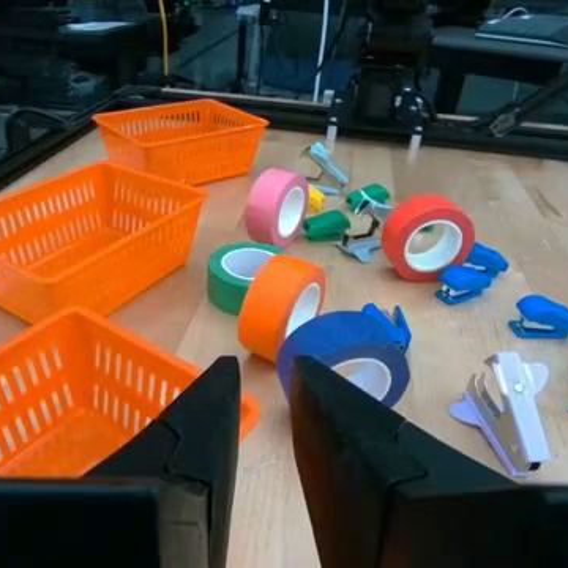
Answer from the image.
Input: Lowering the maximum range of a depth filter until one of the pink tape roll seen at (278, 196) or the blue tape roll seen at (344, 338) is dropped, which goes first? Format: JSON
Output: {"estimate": "the pink tape roll"}
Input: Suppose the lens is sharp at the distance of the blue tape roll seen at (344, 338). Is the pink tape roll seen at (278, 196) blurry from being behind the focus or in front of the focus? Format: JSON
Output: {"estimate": "behind the focus"}
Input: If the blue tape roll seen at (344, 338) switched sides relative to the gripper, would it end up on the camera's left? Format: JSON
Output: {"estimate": "yes"}
